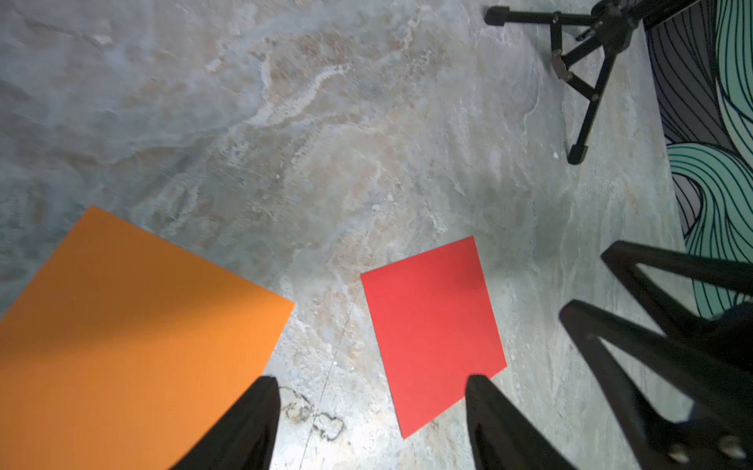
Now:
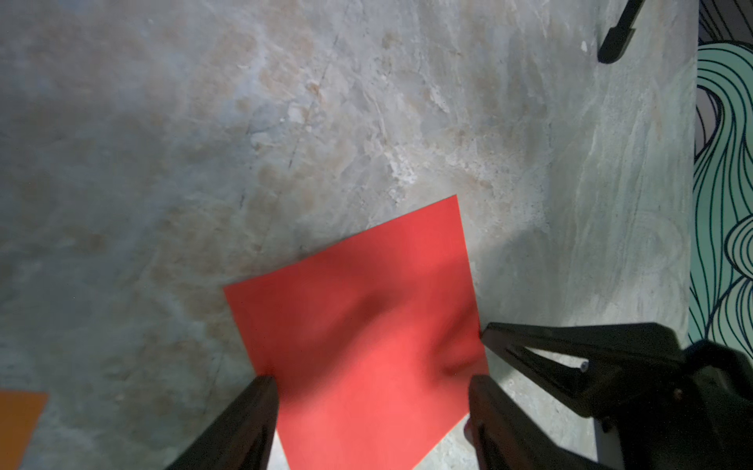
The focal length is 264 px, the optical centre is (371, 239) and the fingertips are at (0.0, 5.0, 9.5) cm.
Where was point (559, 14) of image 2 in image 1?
[535, 139]
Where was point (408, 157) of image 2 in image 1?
[442, 218]
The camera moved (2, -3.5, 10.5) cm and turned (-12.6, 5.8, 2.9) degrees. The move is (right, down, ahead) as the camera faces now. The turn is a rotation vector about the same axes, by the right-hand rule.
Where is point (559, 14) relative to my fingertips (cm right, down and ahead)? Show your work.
Same point in image 1: (535, 139)
Lens distortion: small
Corrected for the turn = (535, 139) rotated by (12.6, -5.8, -2.9) degrees = (510, 65)
Parallax in y = 65 - 14 = 51 px
Pixels from centre = 65 - 239 = -174 px
Depth = (focal length * move down - pixels from centre * move ahead) / parallax = (264 * (-3.5) - (-174) * 10.5) / 51 = (-924 - (-1827)) / 51 = 903 / 51 = 17.7 cm
Right of the camera ~ 12.6 cm
Down from the camera ~ -14.2 cm
Offset = (right, down, depth) - fingertips = (12.6, -14.2, 17.7) - (0.0, 5.0, 9.5) = (12.6, -19.2, 8.2) cm
Between the fingers? no
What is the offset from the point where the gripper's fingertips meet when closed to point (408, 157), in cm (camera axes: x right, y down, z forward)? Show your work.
Same point in image 1: (442, 218)
Lens distortion: small
Corrected for the turn = (442, 218) rotated by (12.6, -5.8, -2.9) degrees = (414, 156)
Parallax in x = 414 - 408 = 6 px, too small to triangulate
Depth ~ 12.6 cm
Right of the camera ~ 1.8 cm
Down from the camera ~ -3.7 cm
Offset = (right, down, depth) - fingertips = (1.8, -3.7, 12.6) - (0.0, 5.0, 9.5) = (1.8, -8.7, 3.1) cm
Between the fingers? no
